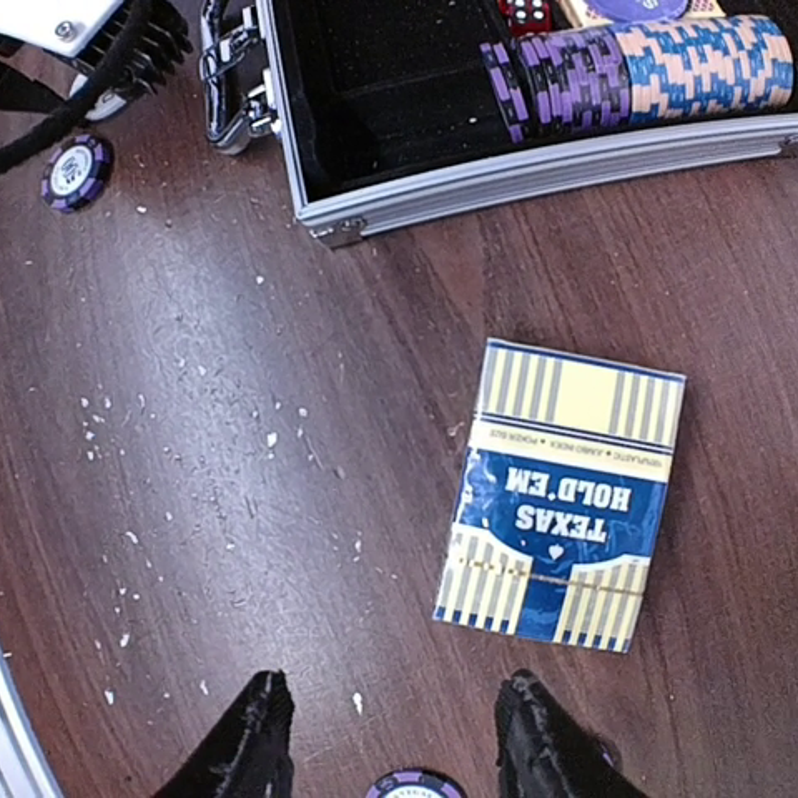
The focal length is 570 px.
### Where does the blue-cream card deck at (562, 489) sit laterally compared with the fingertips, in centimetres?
right 5.2 cm

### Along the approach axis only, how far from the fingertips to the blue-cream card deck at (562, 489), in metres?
around 0.076 m

